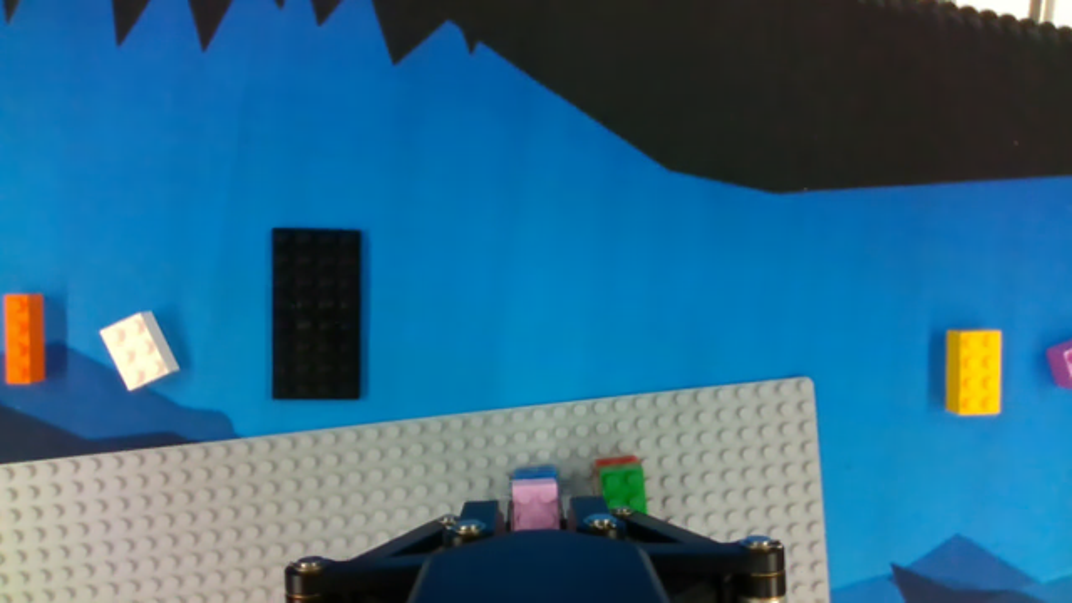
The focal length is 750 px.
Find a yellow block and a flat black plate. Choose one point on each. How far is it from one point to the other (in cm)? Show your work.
Yellow block: at (974, 369), depth ≈ 29.2 cm
Flat black plate: at (315, 314), depth ≈ 28.8 cm
Difference in the image plane ≈ 25.3 cm
Depth difference = 29.2 - 28.8 = 0.4 cm
Total distance = sqrt(difference in the image plane^2 + depth difference^2) = sqrt(25.3^2 + 0.4^2) = 25.3 cm
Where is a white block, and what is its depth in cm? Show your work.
Pixel: (138, 349)
Edge pixels: (123, 318), (154, 381)
Size in the image = sqrt((154 - 123)^2 + (381 - 318)^2) = 70 px
Physical size ≈ 2.6 cm
Distance = focal length * physical size / size in the image = 750 * 2.6 / 70 = 27.9 cm
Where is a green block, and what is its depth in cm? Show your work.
Pixel: (623, 491)
Edge pixels: (602, 488), (644, 488)
Size in the image = 644 - 602 = 42 px
Physical size ≈ 1.6 cm
Distance = focal length * physical size / size in the image = 750 * 1.6 / 42 = 28.6 cm
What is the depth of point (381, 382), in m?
0.292
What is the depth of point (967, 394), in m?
0.292
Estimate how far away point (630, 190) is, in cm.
29.2
